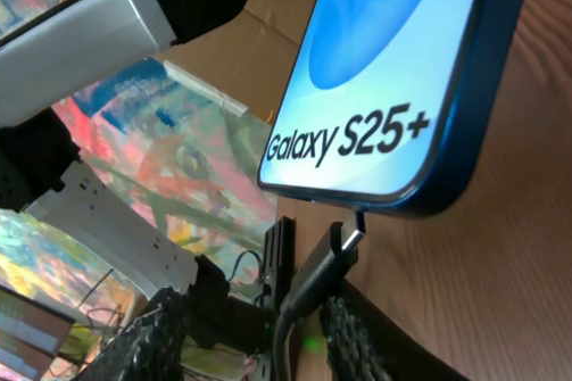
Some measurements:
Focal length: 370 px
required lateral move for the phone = right
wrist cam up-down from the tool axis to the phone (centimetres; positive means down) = -4.3
